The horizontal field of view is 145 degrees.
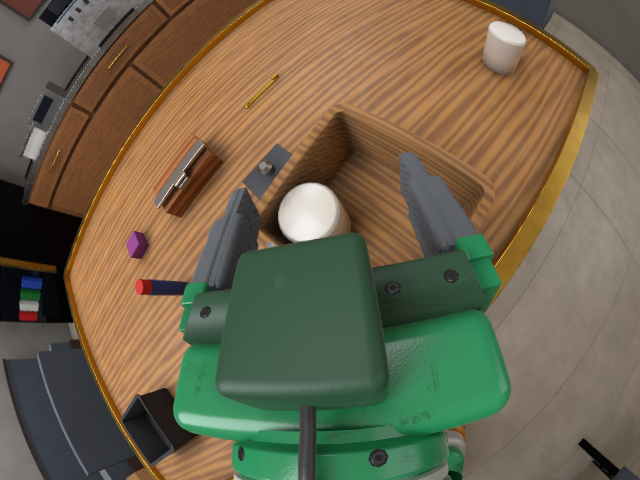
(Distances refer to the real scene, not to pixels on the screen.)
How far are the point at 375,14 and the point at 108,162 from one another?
2.758 meters

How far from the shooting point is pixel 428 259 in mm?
71

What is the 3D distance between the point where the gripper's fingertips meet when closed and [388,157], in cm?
23.3

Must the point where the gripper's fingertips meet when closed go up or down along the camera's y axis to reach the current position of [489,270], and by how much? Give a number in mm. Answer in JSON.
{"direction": "down", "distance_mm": 43}

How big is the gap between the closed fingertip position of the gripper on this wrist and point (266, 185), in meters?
0.263

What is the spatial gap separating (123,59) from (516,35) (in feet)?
8.631

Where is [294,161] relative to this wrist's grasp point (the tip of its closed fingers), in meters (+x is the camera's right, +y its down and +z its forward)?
(-0.035, -0.066, 0.152)

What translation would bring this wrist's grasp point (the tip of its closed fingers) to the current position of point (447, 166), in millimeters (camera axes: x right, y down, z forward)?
(143, -51, 101)

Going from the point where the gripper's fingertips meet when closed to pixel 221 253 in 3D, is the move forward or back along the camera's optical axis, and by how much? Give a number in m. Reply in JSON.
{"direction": "back", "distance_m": 0.042}

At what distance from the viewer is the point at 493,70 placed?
13.97 inches

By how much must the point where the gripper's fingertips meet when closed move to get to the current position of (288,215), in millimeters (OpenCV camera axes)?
(-43, 2, 159)

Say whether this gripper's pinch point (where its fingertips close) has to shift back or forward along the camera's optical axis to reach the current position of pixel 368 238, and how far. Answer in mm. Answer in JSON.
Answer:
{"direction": "forward", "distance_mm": 222}

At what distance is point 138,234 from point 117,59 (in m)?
2.155

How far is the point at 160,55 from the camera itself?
156.5cm

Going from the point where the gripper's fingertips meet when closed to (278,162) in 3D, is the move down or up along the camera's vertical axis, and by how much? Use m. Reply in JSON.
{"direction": "up", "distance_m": 0.094}

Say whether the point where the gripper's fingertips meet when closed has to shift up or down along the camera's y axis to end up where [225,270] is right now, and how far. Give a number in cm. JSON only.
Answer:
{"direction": "down", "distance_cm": 4.7}

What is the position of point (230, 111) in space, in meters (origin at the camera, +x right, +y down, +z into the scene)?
(-0.215, -0.308, 0.526)

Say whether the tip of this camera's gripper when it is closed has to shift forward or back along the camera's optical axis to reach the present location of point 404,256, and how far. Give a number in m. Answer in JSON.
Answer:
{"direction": "forward", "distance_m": 0.202}

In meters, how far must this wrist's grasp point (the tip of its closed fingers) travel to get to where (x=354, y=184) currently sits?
0.254

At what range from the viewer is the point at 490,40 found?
11.76 inches
